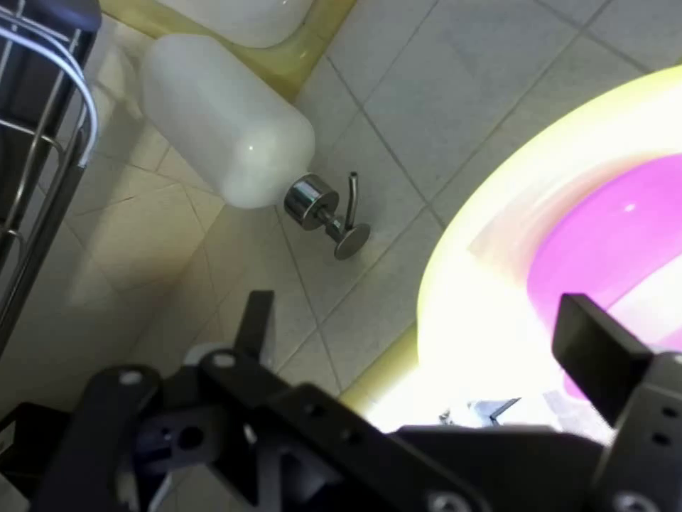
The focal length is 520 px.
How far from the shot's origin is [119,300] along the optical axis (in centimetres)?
53.5

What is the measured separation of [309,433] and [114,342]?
0.557m

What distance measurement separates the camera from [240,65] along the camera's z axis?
359 mm

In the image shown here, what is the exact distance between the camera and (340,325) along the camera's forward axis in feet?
1.059

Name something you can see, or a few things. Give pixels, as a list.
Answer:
- pink bowl (624, 220)

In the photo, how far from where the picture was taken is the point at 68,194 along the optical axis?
307mm

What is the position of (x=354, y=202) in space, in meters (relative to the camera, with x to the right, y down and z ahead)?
(0.007, -0.029, 0.285)

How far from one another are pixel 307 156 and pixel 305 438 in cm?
26.9

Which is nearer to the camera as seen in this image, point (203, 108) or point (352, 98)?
point (203, 108)

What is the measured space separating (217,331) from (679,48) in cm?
36.5

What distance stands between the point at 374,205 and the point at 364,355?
0.303 feet

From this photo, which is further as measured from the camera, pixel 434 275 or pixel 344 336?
pixel 344 336

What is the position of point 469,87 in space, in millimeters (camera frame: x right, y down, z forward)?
(70, -92, 288)

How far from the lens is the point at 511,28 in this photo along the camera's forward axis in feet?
0.908

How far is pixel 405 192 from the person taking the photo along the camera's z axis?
307mm

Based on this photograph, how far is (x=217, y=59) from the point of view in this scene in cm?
34.9

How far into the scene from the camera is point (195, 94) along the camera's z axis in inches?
12.92

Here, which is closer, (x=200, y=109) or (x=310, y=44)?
(x=200, y=109)
